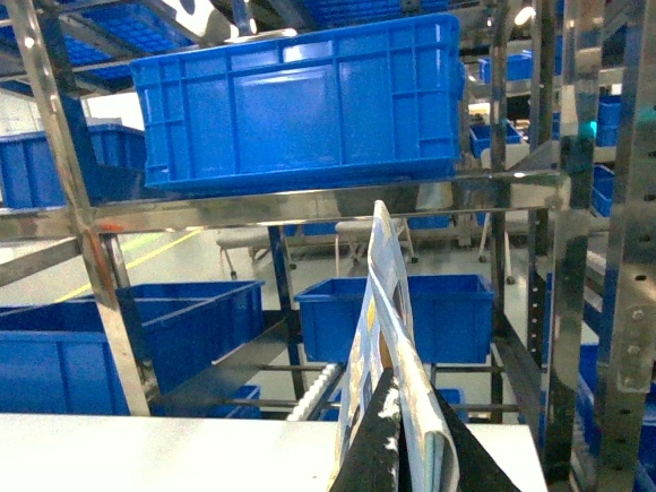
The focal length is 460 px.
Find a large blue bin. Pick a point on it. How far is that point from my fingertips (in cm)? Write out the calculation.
Where the fingertips would meet: pixel (398, 385), depth: about 10.0 cm
Large blue bin: pixel (303, 102), depth: about 54.6 cm
Ahead = object depth - fingertip depth = 54.6 - 10.0 = 44.6 cm
Right of the fingertips: about -7.5 cm
Down from the fingertips: about -23.8 cm
Total distance = sqrt(ahead^2 + right^2 + down^2) = sqrt(44.6^2 + (-7.5)^2 + (-23.8)^2) = 51.1 cm
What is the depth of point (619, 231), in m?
0.553
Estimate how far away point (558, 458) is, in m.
0.647
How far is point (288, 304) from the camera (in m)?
1.428
